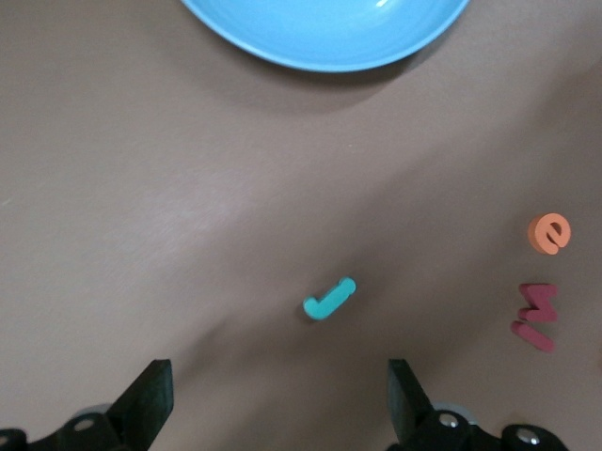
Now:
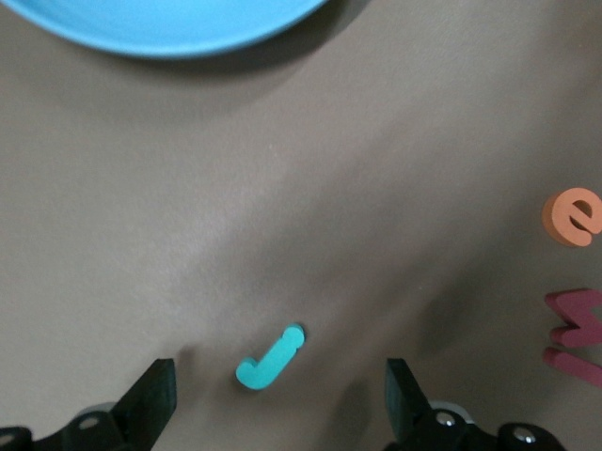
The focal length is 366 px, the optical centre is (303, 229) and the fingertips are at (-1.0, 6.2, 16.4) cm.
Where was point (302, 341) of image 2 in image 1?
[354, 289]
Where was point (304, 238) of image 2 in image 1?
[363, 216]
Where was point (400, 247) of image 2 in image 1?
[427, 235]
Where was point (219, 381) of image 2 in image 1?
[285, 311]
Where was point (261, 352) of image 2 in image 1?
[322, 294]
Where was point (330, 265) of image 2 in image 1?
[378, 239]
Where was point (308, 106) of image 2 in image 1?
[381, 120]
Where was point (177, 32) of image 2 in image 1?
[298, 47]
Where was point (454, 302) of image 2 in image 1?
[458, 280]
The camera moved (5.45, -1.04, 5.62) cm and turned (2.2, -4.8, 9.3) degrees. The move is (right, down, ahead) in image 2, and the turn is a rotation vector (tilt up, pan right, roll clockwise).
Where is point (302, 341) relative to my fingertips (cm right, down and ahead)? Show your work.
In image 1: (354, 289)
Lens distortion: small
With the camera's turn undone = (354, 289) rotated by (-2.2, 4.8, -9.3) degrees = (396, 293)
Parallax in x = 396 − 302 = 94 px
Pixels from centre = 396 − 303 = 93 px
Depth = (focal length × move right − pixels from centre × move ahead) / parallax = (366 × 5.45 − 93 × 5.62) / 94 = (1994.7 − 522.66) / 94 = 1472.04 / 94 = 15.7 cm
Right of the camera = (x − centre x) × depth / focal length = (302 − 303) × 15.7 / 366 = 0.0 cm
Down from the camera = (y − centre y) × depth / focal length = (341 − 229) × 15.7 / 366 = 4.8 cm
From the fingertips = (right, down, depth) − fingertips = (0.0, 4.8, 15.7) − (-1.0, 6.2, 16.4) = (1.0, -1.4, -0.7) cm
Between the fingers? maybe
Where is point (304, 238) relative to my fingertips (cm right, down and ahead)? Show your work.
In image 1: (363, 216)
Lens distortion: small
With the camera's turn undone = (363, 216) rotated by (-2.2, 4.8, -9.3) degrees = (393, 218)
Parallax in x = 393 − 304 = 89 px
Pixels from centre = 393 − 303 = 90 px
Depth = (focal length × move right − pixels from centre × move ahead) / parallax = (366 × 5.45 − 90 × 5.62) / 89 = (1994.7 − 505.8) / 89 = 1488.9 / 89 = 16.7 cm
Right of the camera = (x − centre x) × depth / focal length = (304 − 303) × 16.7 / 366 = 0.0 cm
Down from the camera = (y − centre y) × depth / focal length = (238 − 229) × 16.7 / 366 = 0.4 cm
From the fingertips = (right, down, depth) − fingertips = (0.0, 0.4, 16.7) − (-1.0, 6.2, 16.4) = (1.0, -5.8, 0.3) cm
Between the fingers? no
